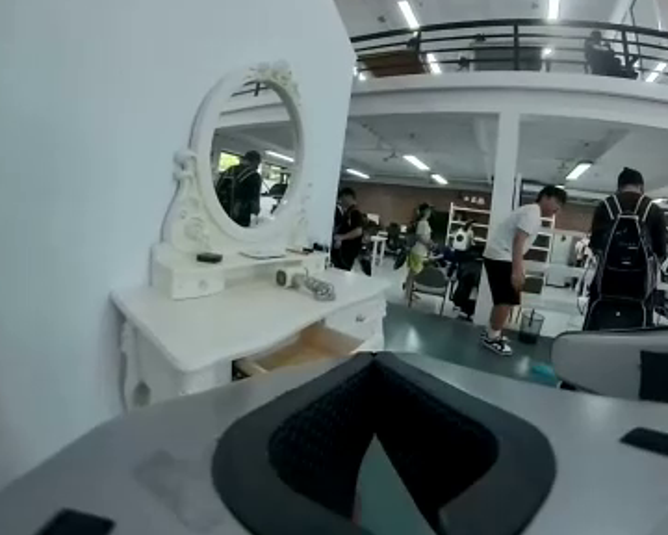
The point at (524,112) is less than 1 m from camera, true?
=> No
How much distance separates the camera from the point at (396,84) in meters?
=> About 2.85 m
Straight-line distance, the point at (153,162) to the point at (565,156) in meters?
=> About 5.12 m
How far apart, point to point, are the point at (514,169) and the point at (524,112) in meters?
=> About 0.63 m
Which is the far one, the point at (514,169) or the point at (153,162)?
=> The point at (514,169)
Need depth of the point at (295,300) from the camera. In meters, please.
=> About 0.92 m
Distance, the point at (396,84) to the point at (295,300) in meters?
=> About 3.11 m
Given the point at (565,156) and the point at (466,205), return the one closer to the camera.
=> The point at (565,156)
